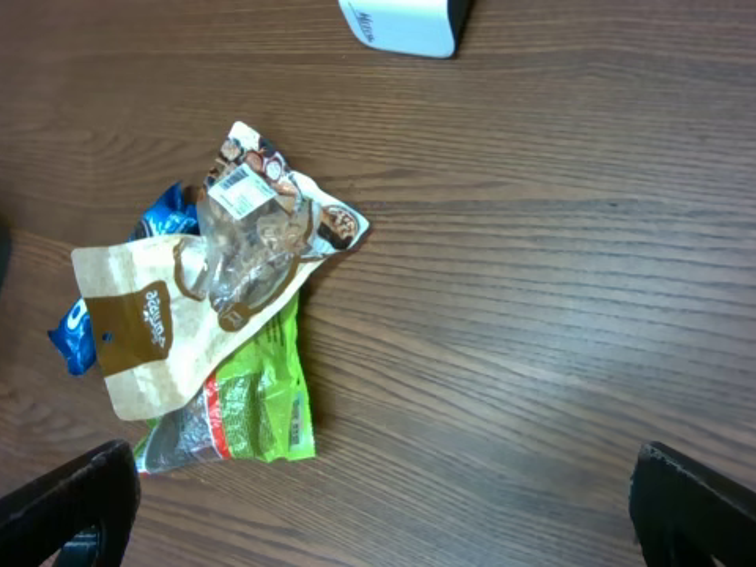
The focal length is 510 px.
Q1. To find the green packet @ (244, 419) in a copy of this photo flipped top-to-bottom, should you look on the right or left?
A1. left

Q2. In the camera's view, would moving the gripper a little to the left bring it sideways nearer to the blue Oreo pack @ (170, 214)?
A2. yes

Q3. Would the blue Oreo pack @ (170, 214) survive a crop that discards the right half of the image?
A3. yes

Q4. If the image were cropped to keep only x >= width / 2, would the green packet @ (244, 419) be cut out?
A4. yes

